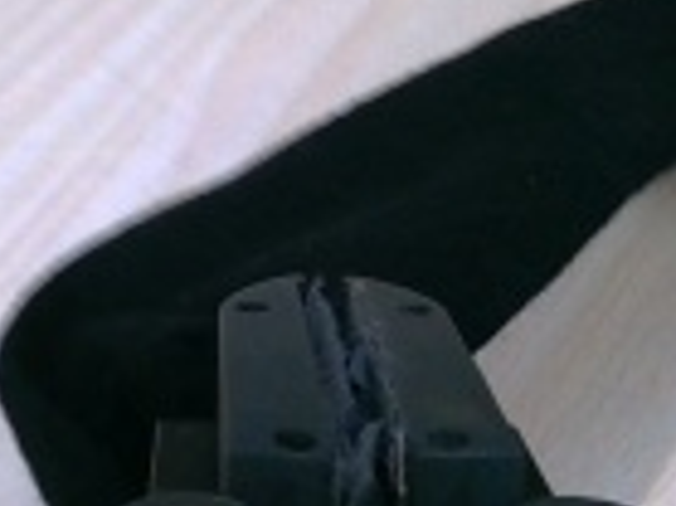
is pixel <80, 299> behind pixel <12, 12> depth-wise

Nope.

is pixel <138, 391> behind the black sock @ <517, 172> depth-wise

Nope.

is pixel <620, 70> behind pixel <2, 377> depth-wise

Yep.

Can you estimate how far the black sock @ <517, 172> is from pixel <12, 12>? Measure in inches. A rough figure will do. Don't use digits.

Four inches.

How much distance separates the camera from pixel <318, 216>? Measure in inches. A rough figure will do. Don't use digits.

Eight inches.

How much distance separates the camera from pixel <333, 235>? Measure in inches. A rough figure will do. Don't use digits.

Seven inches.

